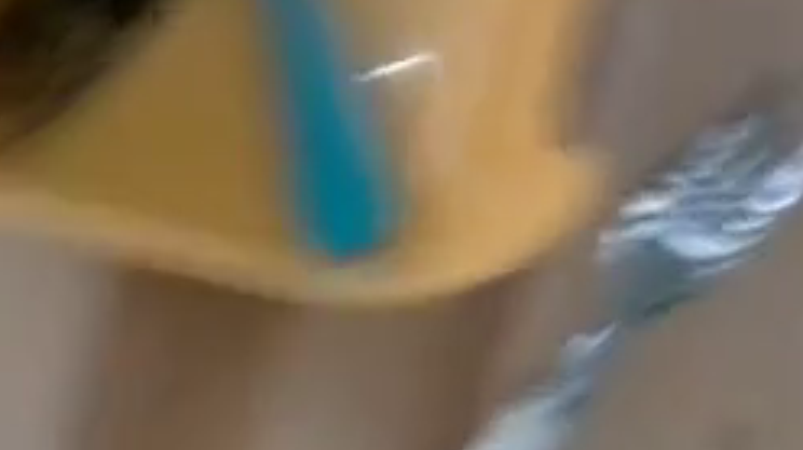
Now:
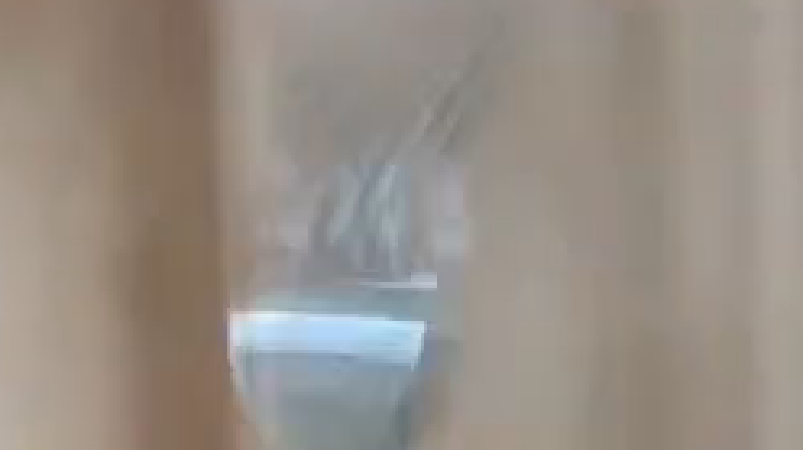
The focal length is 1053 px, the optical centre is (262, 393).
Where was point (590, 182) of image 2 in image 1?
out of view
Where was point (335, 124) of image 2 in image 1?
out of view
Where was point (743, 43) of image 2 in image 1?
out of view
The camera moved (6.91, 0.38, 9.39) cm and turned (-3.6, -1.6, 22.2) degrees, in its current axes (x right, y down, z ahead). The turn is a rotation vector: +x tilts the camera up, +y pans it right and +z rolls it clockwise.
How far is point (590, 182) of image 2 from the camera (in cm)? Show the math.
Same point in image 1: out of view, so can't triangulate
Depth ~ 13.3 cm
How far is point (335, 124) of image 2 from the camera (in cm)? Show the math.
Same point in image 1: out of view, so can't triangulate
Depth ~ 13.4 cm
